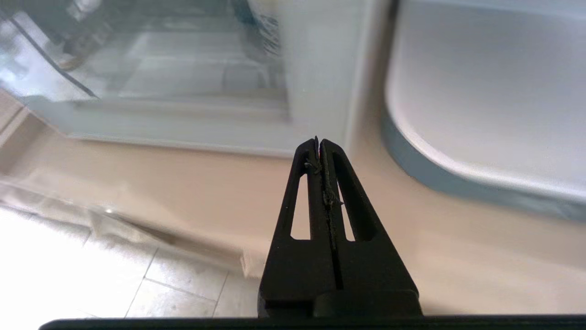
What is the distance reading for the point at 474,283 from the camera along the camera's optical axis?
30.9 centimetres

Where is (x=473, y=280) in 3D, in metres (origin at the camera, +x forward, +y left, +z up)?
(0.310, -0.189, -0.122)

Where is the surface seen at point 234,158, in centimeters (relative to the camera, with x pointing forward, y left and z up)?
(39.3, 7.9, 0.8)

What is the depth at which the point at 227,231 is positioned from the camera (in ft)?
1.151

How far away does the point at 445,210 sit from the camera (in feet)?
1.134

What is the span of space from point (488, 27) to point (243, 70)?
14.84 inches

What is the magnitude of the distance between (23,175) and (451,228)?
557mm

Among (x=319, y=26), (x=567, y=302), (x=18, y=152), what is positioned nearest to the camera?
(x=319, y=26)

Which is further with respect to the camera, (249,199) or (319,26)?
(249,199)

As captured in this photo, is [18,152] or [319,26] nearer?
[319,26]

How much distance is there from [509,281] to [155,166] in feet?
1.431

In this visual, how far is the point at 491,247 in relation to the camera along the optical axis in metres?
0.324

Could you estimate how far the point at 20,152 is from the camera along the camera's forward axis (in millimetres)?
406

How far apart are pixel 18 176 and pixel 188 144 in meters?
0.240

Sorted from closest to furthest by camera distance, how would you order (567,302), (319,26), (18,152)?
(319,26)
(567,302)
(18,152)

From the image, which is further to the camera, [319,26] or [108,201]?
[108,201]

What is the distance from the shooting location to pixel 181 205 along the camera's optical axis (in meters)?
0.370

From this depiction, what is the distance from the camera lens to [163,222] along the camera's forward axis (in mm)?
361

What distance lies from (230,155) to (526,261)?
0.363 meters

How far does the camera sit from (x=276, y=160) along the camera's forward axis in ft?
1.273

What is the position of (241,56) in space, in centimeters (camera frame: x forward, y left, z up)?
(40.7, 7.3, 14.9)

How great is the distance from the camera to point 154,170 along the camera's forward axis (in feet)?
1.291

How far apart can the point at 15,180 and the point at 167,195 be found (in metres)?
0.219
